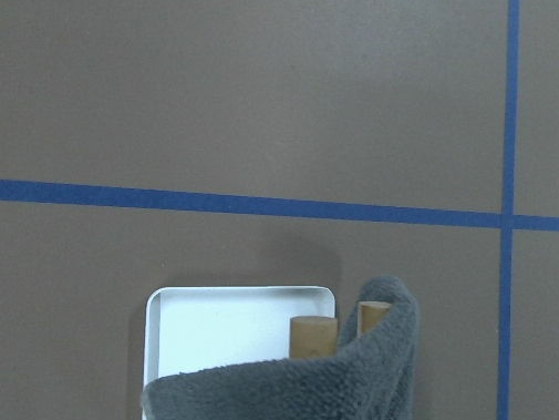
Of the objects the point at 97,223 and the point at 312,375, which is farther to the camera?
the point at 97,223

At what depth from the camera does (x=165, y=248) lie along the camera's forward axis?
0.272 metres

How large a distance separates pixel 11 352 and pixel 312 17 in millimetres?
243

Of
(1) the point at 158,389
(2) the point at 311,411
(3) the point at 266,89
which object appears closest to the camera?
(2) the point at 311,411

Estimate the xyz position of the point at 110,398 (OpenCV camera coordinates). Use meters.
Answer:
(-0.086, 0.096, 0.258)

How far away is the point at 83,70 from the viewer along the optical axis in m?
0.263

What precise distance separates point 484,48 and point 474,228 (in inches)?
4.84

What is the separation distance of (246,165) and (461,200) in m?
0.149

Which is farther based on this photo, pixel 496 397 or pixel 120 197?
pixel 496 397

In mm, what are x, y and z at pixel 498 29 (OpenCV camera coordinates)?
(151, -124, 359)

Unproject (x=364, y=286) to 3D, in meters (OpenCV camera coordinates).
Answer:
(0.051, 0.046, 0.309)

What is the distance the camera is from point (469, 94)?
0.348 metres

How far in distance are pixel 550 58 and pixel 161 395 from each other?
362mm

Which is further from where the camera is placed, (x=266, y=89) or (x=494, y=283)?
(x=494, y=283)

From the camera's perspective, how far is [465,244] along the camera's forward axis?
1.118ft

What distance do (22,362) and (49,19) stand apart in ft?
0.551

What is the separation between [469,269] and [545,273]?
67 millimetres

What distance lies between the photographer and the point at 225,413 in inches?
5.02

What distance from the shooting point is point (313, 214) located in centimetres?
30.3

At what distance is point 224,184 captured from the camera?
0.936 ft

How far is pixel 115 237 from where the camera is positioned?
0.264 meters

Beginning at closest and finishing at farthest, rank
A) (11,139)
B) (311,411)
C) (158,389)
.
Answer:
(311,411)
(158,389)
(11,139)

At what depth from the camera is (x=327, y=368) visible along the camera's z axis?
0.116m
